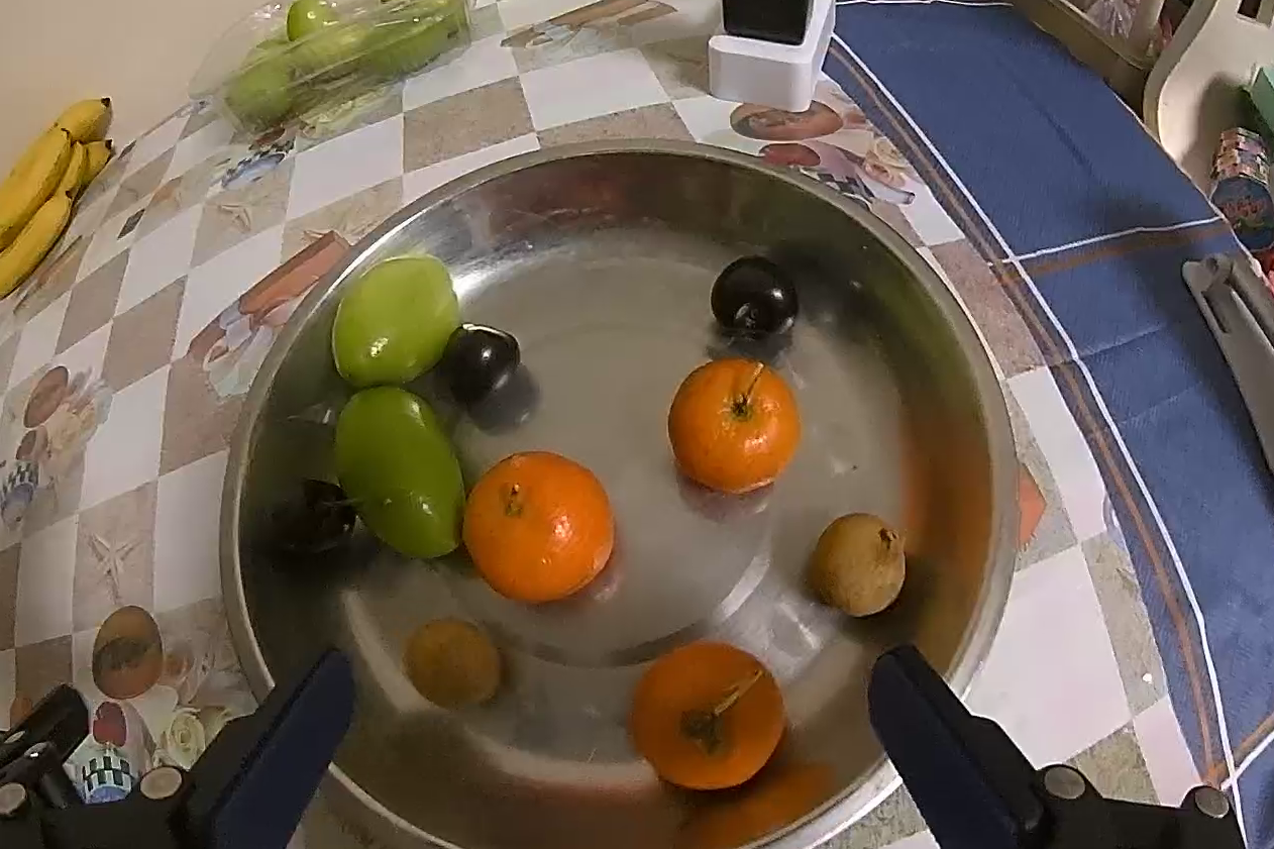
the orange @ [539, 521]_width: 3.8 centimetres
distance camera to the orange @ [539, 521]: 15.0 centimetres
